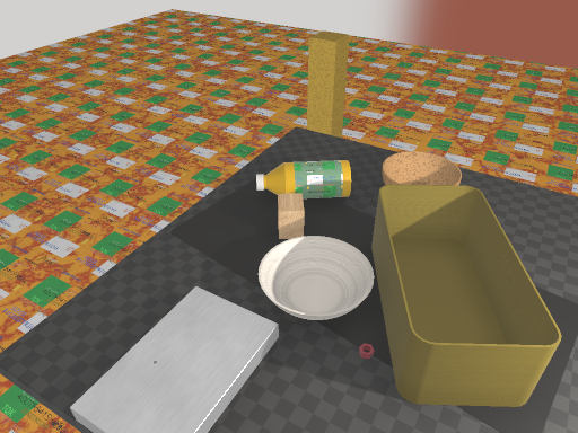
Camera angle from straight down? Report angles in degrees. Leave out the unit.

53

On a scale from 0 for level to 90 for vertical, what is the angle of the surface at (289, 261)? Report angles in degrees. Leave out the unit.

49

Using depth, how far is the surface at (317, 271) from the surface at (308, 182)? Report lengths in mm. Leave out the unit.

188

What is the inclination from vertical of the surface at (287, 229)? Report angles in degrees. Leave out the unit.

0

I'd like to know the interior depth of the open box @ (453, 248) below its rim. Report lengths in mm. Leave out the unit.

104

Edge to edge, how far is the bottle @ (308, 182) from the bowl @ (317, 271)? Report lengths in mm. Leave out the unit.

143

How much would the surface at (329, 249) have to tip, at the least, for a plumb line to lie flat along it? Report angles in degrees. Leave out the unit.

32

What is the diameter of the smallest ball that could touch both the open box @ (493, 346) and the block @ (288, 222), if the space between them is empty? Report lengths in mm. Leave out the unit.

112

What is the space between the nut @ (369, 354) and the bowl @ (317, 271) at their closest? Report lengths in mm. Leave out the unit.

42

